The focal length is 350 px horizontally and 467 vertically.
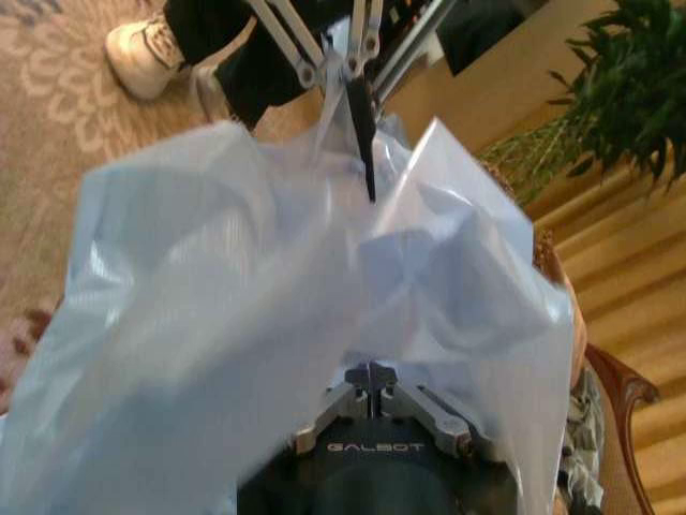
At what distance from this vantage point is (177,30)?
0.694m

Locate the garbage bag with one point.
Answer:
(256, 310)
